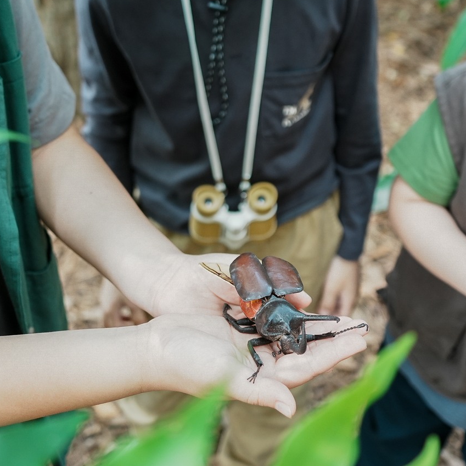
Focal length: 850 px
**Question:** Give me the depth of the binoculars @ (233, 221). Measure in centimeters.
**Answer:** 84.0 cm

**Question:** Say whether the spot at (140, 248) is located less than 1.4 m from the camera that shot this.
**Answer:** yes

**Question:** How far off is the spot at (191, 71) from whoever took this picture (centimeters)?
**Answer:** 82.9 cm

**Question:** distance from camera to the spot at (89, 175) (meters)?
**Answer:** 0.687 m

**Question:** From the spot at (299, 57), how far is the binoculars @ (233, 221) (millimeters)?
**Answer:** 173 mm

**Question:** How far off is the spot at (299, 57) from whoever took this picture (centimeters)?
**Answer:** 83.0 cm

